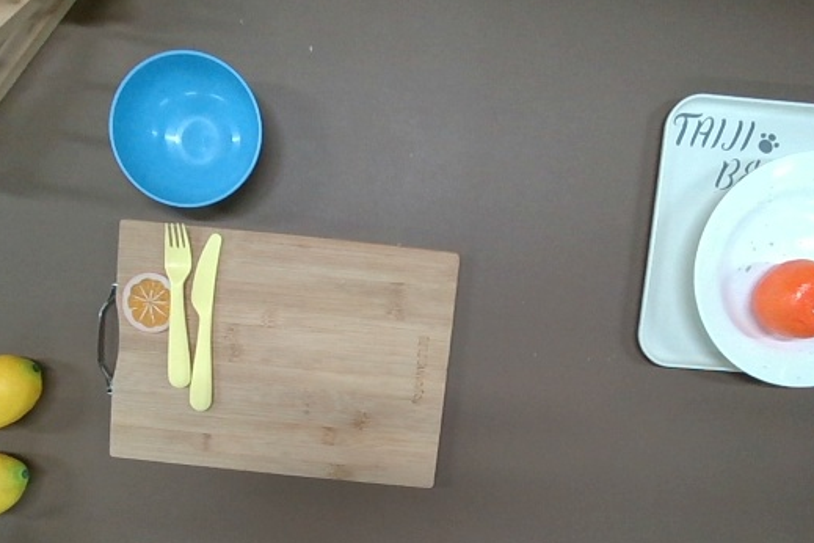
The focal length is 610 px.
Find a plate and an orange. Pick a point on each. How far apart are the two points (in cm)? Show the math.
Plate: pixel (786, 357), depth ≈ 61.4 cm
Orange: pixel (802, 298), depth ≈ 54.4 cm
Gap in the image plane ≈ 6.4 cm
Depth gap = 61.4 - 54.4 = 7.0 cm
Total distance = √(gap in the image plane² + depth gap²) = √(6.4² + 7.0²) = 9.5 cm
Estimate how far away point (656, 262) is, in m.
0.602
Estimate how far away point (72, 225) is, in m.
0.596
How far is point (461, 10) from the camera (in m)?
0.576
